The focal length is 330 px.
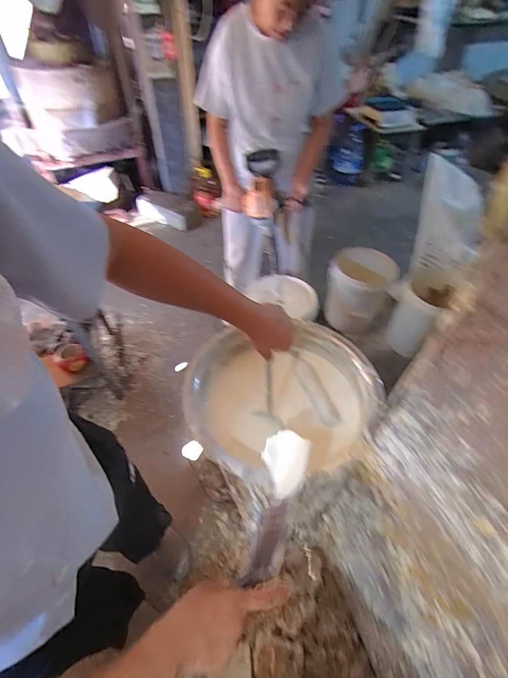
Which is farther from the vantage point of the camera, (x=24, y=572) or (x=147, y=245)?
(x=147, y=245)

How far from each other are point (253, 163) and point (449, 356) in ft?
3.386

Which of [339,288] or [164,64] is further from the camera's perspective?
[164,64]

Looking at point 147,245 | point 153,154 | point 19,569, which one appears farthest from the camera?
point 153,154

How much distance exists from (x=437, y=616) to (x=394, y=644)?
27.9cm

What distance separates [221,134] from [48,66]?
5.421 ft

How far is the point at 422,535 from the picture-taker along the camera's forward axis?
0.505 meters

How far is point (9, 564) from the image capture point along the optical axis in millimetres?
231

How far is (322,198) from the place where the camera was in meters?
2.361

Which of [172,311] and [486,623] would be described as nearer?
[486,623]

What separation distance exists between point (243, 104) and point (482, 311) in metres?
1.065

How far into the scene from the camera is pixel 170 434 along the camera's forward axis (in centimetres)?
139.2

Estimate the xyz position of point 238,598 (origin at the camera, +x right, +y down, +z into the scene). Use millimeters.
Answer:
(-17, 297, 378)

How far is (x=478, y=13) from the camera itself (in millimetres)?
1592

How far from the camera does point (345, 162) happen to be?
2195 millimetres

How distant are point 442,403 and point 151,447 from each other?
1227mm

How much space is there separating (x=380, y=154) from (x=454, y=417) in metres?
2.194

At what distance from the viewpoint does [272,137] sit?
1.154m

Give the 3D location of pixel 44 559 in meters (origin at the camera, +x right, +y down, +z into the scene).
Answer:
(-0.178, 0.187, 0.280)

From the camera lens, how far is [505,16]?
1.649m

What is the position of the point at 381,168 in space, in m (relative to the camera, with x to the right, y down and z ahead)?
(0.838, -1.124, 2.173)

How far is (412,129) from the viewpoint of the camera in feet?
7.248

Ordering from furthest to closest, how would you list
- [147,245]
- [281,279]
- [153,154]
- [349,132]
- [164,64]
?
[153,154], [349,132], [164,64], [281,279], [147,245]
